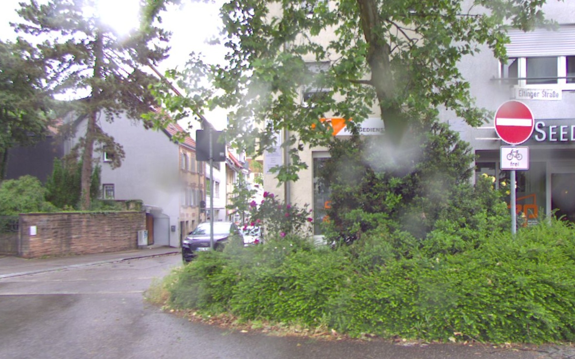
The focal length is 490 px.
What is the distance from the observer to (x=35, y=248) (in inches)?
830

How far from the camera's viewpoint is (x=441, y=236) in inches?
251

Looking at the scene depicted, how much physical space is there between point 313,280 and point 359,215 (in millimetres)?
1515

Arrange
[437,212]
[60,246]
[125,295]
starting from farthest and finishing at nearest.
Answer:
[60,246]
[125,295]
[437,212]

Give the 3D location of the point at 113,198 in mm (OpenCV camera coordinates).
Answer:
(-10799, 1180, 30454)

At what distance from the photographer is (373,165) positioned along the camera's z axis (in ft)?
25.0

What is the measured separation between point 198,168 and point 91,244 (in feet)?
45.6

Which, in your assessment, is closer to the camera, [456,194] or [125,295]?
[456,194]

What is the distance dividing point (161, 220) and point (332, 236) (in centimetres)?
2717

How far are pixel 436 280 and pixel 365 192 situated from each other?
199 cm

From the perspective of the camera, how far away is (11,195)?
850 inches

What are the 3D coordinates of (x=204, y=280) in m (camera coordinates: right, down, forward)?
(-1.32, 1.57, 7.71)

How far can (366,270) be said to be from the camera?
645cm

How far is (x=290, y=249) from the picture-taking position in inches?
305

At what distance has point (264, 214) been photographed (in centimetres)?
920

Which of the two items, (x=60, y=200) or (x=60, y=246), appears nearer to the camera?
(x=60, y=246)

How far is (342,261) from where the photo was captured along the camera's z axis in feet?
22.0

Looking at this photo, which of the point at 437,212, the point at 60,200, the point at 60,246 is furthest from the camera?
the point at 60,200

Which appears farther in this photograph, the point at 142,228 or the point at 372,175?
the point at 142,228

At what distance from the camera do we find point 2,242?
21.7m

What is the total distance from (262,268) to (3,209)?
1861cm

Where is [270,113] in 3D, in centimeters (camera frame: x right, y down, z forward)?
(-28, -108, 847)

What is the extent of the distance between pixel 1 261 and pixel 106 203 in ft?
36.1
